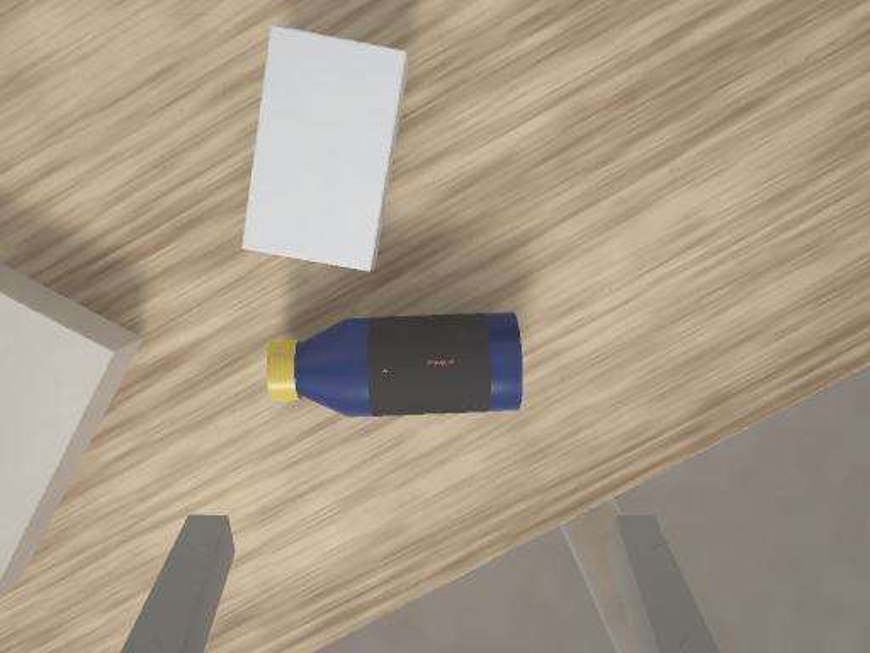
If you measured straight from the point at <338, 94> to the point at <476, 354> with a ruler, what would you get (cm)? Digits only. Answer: 13.4
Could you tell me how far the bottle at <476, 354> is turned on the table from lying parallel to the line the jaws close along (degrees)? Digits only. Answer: 3
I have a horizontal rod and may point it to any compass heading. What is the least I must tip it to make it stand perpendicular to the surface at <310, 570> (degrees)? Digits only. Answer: 90
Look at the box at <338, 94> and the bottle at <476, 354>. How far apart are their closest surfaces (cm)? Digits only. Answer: 2.4
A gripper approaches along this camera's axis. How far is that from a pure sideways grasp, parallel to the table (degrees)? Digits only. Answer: 80
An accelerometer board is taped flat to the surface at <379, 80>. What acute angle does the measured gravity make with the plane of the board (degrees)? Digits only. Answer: 90
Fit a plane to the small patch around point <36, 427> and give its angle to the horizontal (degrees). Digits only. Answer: 0
